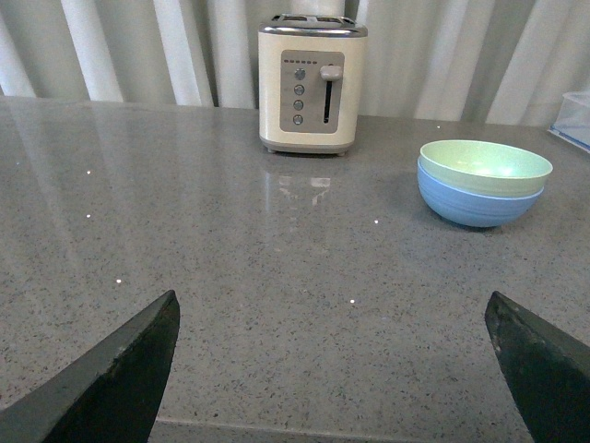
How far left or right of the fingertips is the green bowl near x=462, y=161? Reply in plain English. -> The left/right gap between the gripper fingers and the green bowl near x=462, y=161 measures 208 millimeters to the right.
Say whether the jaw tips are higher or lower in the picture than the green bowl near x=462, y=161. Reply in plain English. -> In the picture, the jaw tips appear lower than the green bowl near x=462, y=161.
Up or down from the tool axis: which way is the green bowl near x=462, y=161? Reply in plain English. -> In the gripper's frame, the vertical direction toward the green bowl near x=462, y=161 is down.
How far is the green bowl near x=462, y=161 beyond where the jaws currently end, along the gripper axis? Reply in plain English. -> Along where the gripper points, the separation between its tips and the green bowl near x=462, y=161 is 374 millimeters.
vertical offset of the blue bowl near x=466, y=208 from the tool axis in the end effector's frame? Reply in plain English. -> In the gripper's own frame, the vertical correction needed to align with the blue bowl near x=466, y=208 is 105 millimeters down.
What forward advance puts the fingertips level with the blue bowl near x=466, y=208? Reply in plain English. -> The gripper's remaining advance to be level with the blue bowl near x=466, y=208 is 264 millimeters.
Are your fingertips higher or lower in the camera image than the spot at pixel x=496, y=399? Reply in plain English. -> The fingertips are higher in the camera image.
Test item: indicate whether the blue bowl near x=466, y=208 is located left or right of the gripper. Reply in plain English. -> Relative to my fingers, the blue bowl near x=466, y=208 is on my right.
